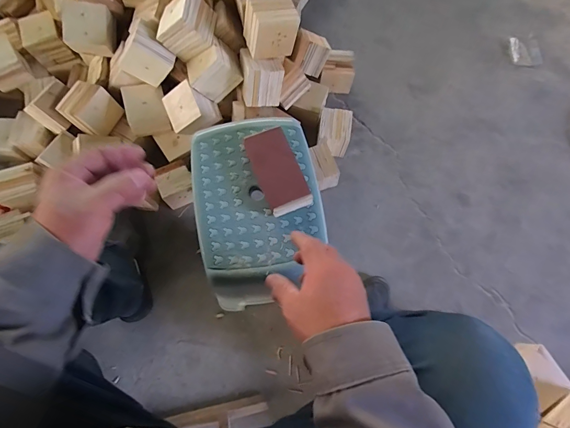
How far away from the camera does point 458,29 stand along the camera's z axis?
1133 millimetres

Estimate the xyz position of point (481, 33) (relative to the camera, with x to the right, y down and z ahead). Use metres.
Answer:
(0.660, -0.604, 1.125)

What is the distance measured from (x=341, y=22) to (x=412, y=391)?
45.63 inches

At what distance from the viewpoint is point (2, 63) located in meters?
0.913

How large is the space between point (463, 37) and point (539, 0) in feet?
1.190

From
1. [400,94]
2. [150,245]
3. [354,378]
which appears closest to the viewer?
[354,378]

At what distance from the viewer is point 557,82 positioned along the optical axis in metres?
1.035

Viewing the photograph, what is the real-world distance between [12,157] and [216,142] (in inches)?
25.68

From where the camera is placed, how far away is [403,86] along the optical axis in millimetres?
1047

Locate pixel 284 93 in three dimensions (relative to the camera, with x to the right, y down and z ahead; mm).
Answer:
(-1, -318, 886)

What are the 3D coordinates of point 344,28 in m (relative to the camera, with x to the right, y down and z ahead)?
(0.199, -0.617, 1.117)

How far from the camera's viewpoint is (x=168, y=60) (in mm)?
782

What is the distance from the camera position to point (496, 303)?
84.9 cm

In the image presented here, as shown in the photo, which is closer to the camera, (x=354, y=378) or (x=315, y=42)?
(x=354, y=378)

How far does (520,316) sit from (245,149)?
0.797m

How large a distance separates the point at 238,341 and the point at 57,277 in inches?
22.23

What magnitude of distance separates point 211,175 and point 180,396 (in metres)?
0.514

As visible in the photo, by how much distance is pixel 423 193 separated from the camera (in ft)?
3.005

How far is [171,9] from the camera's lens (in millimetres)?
754

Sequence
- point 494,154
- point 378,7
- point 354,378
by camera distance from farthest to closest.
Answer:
point 378,7 → point 494,154 → point 354,378

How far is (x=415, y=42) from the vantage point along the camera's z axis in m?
1.110

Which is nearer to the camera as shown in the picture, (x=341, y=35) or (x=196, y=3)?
(x=196, y=3)

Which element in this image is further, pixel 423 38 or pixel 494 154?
pixel 423 38
